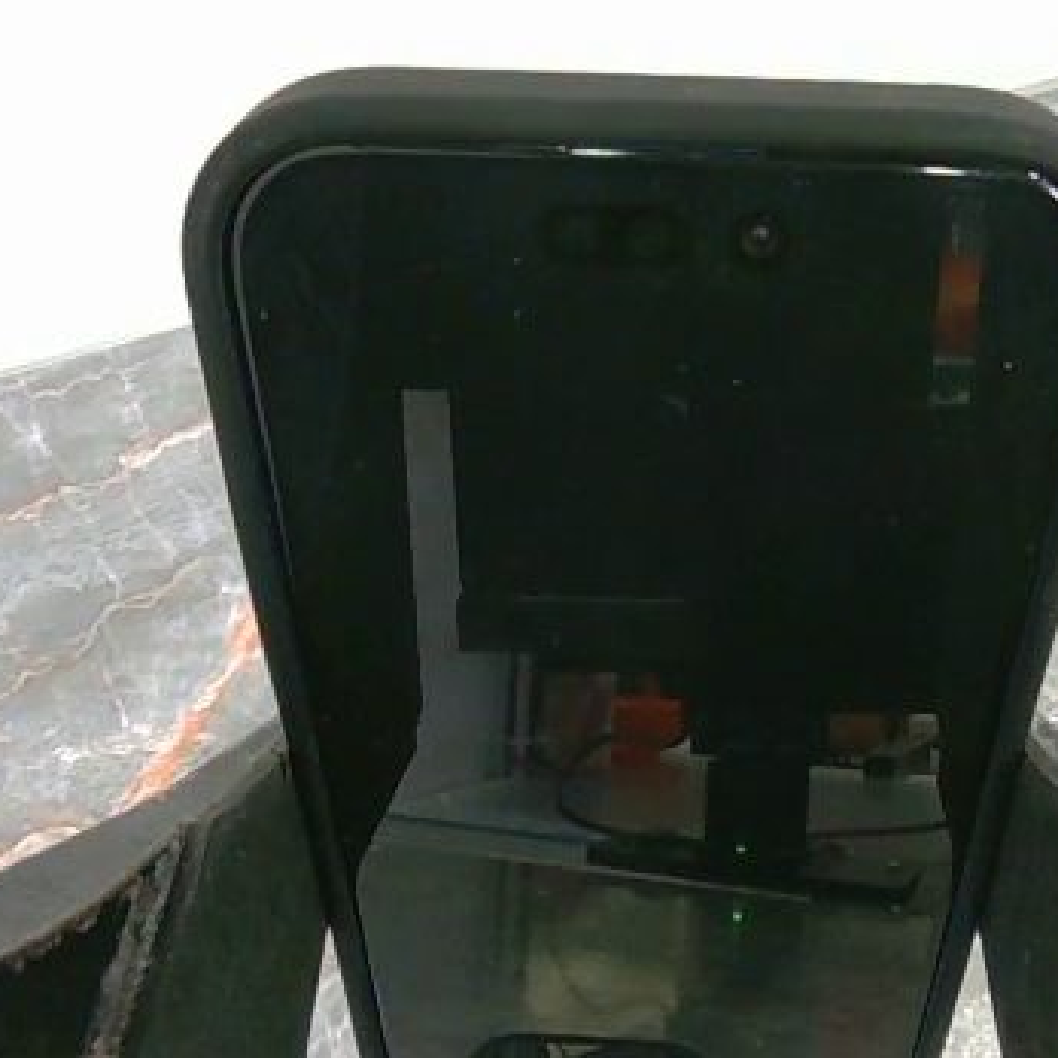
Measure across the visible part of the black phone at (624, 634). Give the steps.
Actual span ~ 7.3 cm
Edge pixels: (263, 623), (1047, 647)
Span in pixels = sqrt((1047 - 263)**2 + (647 - 623)**2) = 784 px
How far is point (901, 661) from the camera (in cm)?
11.2
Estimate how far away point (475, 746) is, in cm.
11.7
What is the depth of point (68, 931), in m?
0.079
